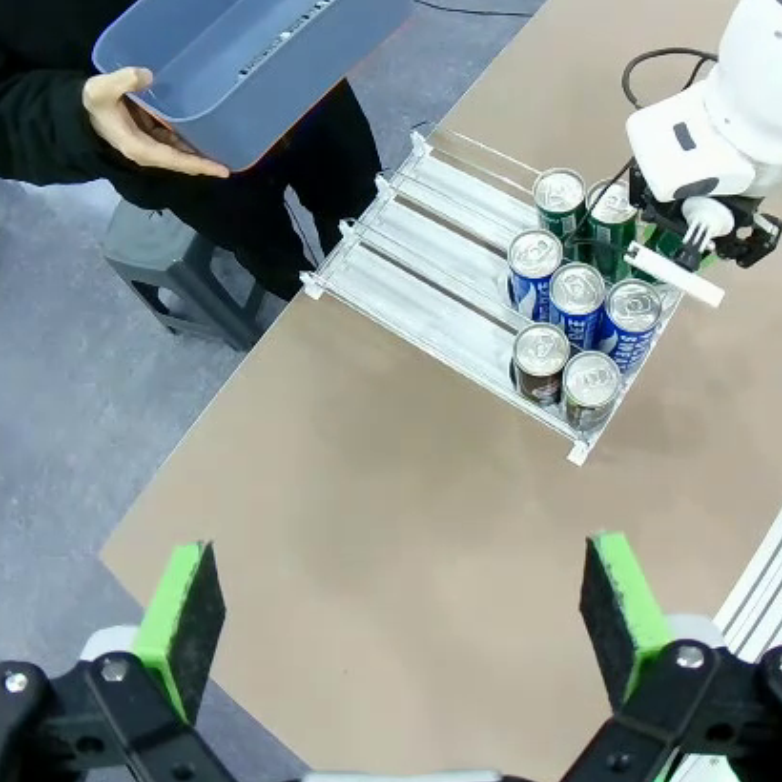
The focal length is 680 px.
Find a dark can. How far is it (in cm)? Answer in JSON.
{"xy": [542, 349], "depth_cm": 61.1}
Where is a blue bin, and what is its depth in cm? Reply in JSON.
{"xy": [250, 31], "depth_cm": 65.4}
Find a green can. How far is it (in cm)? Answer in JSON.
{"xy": [611, 218], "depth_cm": 62.0}
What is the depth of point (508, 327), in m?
0.752
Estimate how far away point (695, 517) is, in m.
0.648
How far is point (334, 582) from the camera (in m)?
0.699
